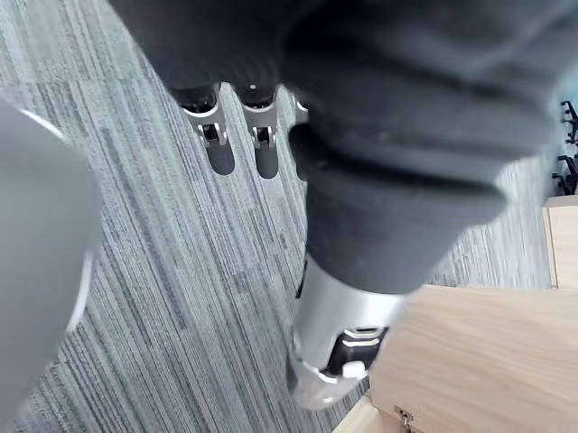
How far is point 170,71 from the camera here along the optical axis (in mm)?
72

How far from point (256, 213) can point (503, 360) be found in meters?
0.65

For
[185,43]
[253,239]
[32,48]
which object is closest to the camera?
[185,43]

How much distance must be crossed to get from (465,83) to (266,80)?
0.04 m

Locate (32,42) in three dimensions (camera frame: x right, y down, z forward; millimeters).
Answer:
(-454, -312, 459)

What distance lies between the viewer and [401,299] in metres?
0.06

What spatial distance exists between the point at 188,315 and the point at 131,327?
0.349 ft

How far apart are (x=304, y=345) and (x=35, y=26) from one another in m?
0.71

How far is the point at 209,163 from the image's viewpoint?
642 mm

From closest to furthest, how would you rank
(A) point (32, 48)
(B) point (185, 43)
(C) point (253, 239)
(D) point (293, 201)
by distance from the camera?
(B) point (185, 43) < (A) point (32, 48) < (C) point (253, 239) < (D) point (293, 201)

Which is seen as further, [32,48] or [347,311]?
[32,48]

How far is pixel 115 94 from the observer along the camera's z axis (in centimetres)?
53.4

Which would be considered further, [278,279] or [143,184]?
[278,279]

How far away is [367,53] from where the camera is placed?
39 millimetres

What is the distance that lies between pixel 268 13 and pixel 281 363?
80.6 cm

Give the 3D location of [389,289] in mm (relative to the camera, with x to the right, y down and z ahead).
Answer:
(20, 14, 58)

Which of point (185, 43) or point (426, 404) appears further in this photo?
point (426, 404)

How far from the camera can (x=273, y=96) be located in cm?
12.6

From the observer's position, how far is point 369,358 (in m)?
0.08

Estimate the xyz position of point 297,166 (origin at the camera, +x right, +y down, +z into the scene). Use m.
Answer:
(0.000, -0.013, 0.059)

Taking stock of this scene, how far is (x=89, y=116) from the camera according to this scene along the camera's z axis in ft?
1.66

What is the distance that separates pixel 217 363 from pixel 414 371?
528 millimetres

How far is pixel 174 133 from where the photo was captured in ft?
1.97
